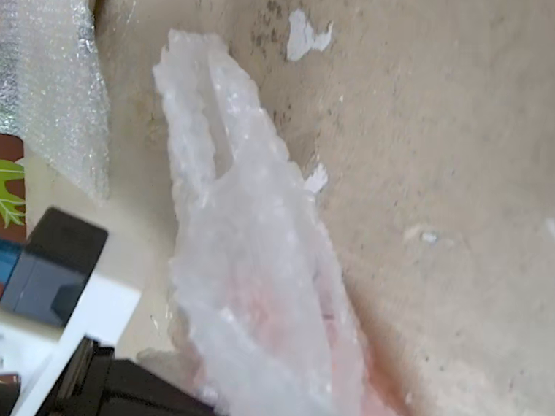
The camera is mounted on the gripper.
1. Between the point at (49, 414) and the point at (395, 36), what's closest to the camera?
the point at (395, 36)
2. the camera and the point at (362, 213) less than 0.33 m apart?
yes
3. Give me the direct distance from the point at (508, 130) to the point at (418, 413).
0.103 m
